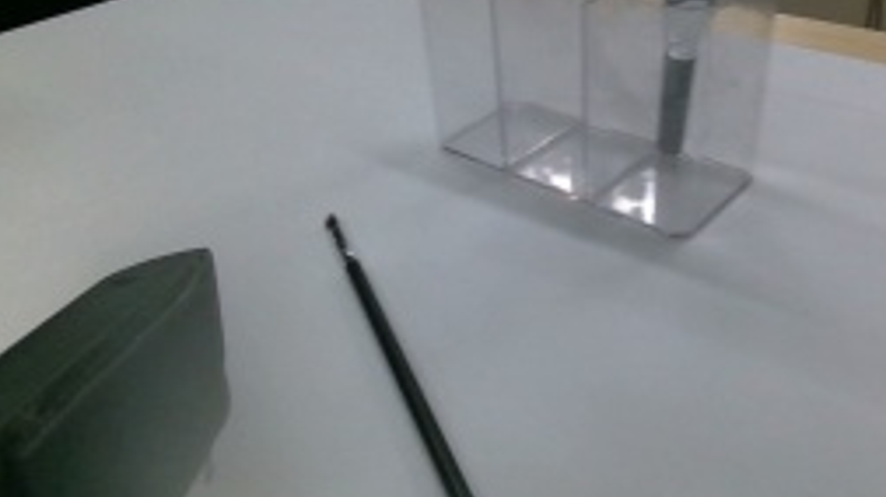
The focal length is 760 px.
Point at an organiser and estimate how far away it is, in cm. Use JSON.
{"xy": [516, 50], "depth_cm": 27.8}
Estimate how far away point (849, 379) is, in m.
0.214
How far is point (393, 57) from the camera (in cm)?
43.5
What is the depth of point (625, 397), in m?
0.215
